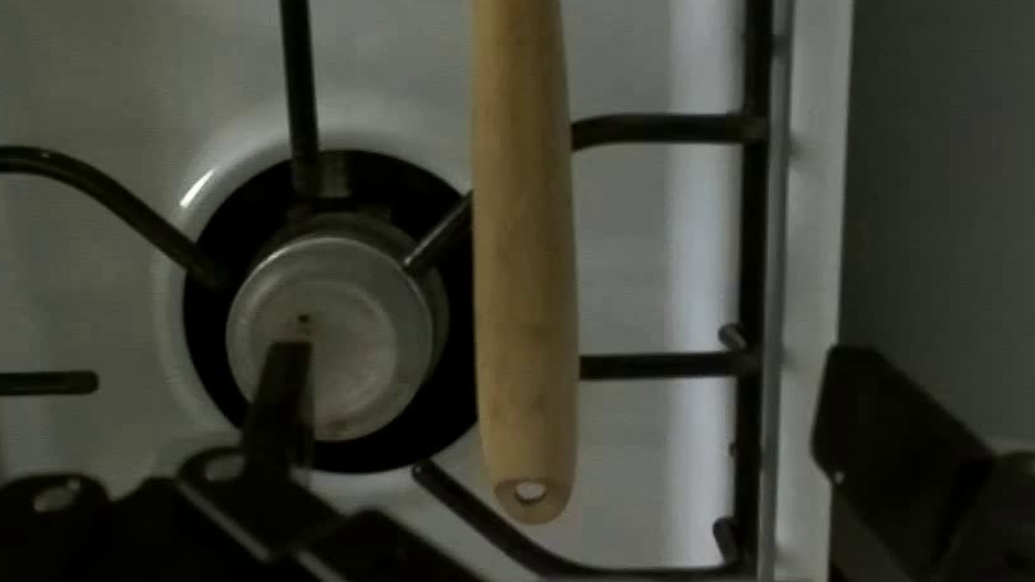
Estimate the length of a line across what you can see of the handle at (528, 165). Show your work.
True size ≈ 2.1 cm
Endpoints: (472, 167), (569, 165)
Size in pixels = √((569 − 472)² + (167 − 165)²) = 97 px
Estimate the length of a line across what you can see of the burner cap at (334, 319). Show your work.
True size ≈ 6.0 cm
Endpoints: (252, 270), (428, 377)
Size in pixels = √((428 − 252)² + (377 − 270)²) = 206 px
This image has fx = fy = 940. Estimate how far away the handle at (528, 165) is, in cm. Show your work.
Distance = focal length × true size ÷ size in pixels = 940 × 2.1 ÷ 97 = 20.4 cm
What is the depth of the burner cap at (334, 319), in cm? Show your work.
Distance = focal length × true size ÷ size in pixels = 940 × 6.0 ÷ 206 = 27.4 cm
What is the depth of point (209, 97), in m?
0.275
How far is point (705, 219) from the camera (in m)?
0.267
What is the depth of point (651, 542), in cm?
28.9
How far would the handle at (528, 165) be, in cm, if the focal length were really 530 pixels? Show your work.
Distance = focal length × true size ÷ size in pixels = 530 × 2.1 ÷ 97 = 11.5 cm
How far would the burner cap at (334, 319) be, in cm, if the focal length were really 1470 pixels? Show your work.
Distance = focal length × true size ÷ size in pixels = 1470 × 6.0 ÷ 206 = 42.8 cm
